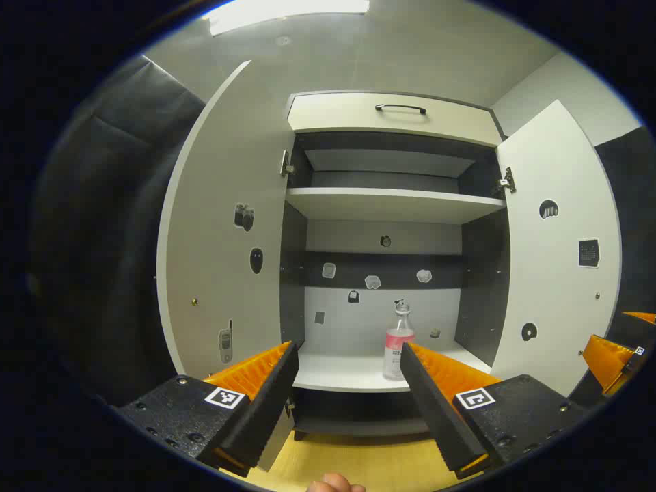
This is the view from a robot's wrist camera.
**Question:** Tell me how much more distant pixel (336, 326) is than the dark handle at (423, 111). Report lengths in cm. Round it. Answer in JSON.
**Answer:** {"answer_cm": 25}

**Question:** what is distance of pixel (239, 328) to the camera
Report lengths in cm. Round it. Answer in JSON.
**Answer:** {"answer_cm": 24}

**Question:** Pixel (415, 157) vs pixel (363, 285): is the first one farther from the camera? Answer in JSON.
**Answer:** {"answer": false}

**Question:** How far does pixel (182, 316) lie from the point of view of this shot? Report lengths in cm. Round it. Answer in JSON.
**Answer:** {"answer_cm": 15}

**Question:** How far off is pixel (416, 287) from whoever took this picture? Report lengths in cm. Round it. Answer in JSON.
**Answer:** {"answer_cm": 60}

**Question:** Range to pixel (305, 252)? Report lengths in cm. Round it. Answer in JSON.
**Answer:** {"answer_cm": 64}

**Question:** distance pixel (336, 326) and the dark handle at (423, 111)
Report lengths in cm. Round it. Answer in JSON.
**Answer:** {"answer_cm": 69}

